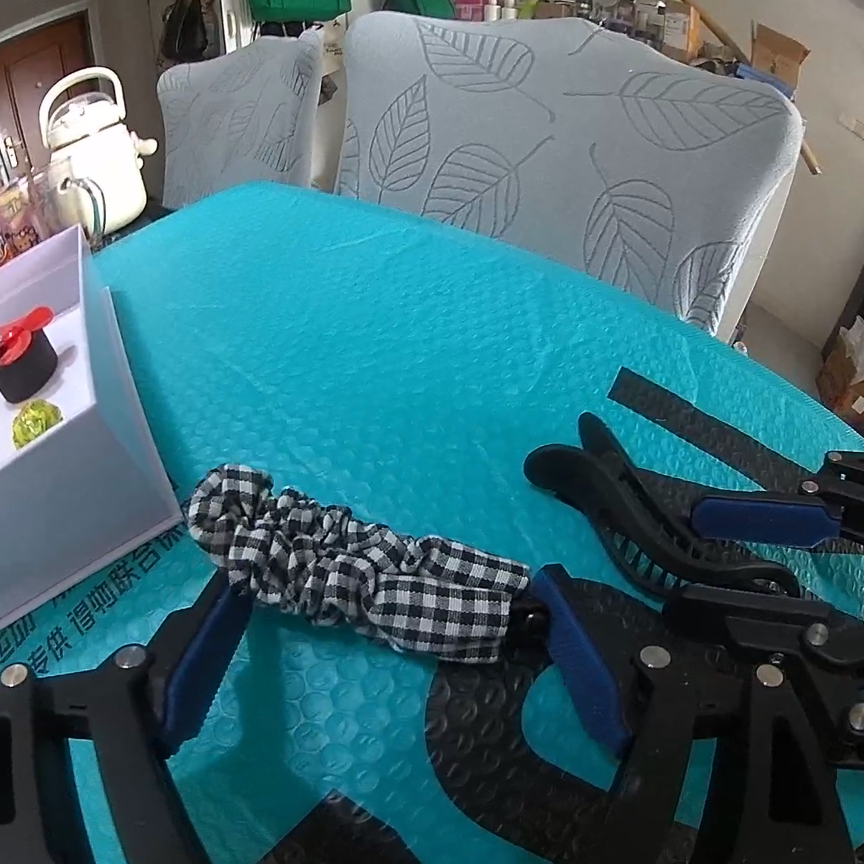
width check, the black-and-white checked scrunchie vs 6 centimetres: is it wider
No.

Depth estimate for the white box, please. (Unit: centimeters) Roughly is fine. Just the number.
9

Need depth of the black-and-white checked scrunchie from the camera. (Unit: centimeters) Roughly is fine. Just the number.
10

